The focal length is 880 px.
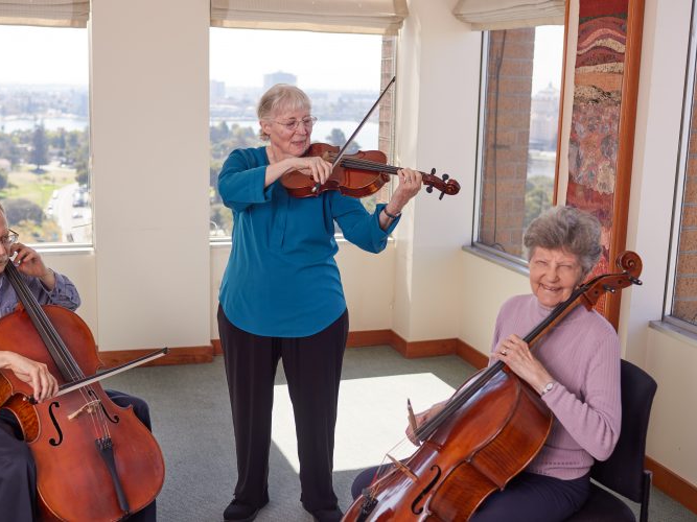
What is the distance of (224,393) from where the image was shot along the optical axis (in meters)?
4.27

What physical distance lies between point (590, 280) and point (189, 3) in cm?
293

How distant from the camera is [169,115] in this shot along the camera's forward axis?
4.43 m

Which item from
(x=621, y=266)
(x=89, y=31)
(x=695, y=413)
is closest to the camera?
(x=621, y=266)

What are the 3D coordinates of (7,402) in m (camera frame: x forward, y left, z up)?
(2.23, 0.87, -0.36)

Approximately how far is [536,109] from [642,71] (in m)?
1.13

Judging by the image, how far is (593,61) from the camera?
3.45 meters

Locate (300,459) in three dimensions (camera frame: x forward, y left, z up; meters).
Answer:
(2.96, 0.16, -0.67)

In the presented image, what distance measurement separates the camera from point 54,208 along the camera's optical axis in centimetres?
456

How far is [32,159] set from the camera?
14.8 ft

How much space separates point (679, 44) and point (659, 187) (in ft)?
1.67

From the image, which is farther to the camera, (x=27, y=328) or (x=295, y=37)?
(x=295, y=37)

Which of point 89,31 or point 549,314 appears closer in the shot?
point 549,314

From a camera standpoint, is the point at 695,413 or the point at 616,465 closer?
the point at 616,465

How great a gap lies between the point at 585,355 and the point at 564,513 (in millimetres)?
370

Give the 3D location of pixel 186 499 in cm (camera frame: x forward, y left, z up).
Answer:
(316, 58, -86)

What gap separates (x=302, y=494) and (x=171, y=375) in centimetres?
167

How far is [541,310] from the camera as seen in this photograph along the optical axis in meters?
2.26

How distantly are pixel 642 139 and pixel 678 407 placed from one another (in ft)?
3.20

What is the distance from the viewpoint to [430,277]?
15.9 feet

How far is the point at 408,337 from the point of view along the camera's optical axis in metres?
4.88

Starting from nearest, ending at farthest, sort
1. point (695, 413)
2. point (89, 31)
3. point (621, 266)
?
point (621, 266) → point (695, 413) → point (89, 31)

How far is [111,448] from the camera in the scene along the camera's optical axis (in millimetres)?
2221
